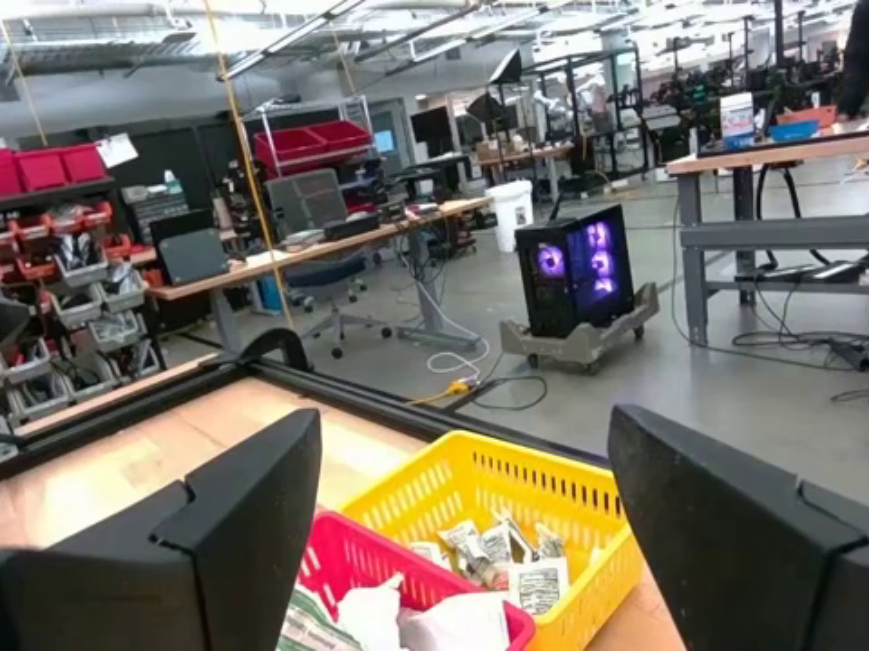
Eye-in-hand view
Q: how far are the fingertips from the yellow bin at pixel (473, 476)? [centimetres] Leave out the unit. 30.5
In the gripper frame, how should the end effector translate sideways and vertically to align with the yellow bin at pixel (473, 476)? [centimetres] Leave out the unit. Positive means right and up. [3.5, -17.8]
